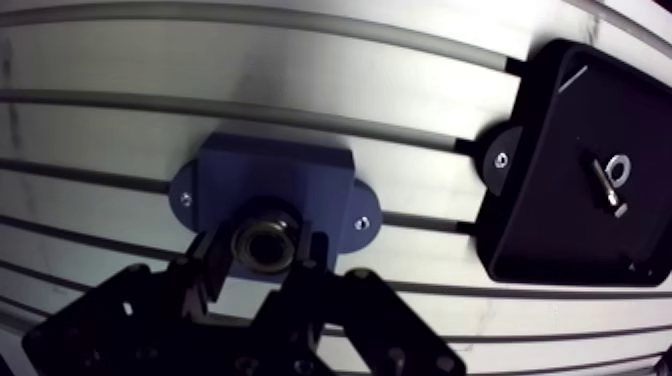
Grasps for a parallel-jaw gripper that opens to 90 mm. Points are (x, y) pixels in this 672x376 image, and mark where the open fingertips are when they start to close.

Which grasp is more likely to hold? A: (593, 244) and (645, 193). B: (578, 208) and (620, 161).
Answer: B

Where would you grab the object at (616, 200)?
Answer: [[580, 199], [616, 163]]

